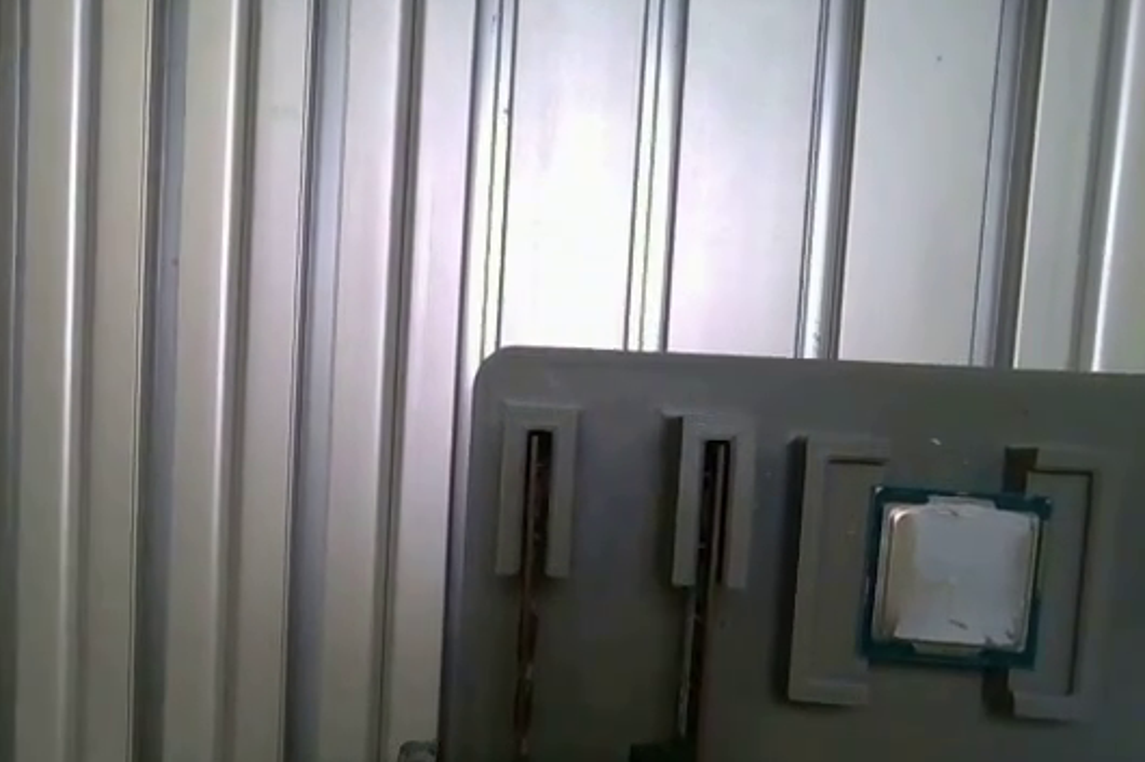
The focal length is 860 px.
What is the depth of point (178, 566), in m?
0.211
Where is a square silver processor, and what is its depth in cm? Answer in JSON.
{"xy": [958, 560], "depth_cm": 17.6}
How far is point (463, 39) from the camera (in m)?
0.198
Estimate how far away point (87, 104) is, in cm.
20.7
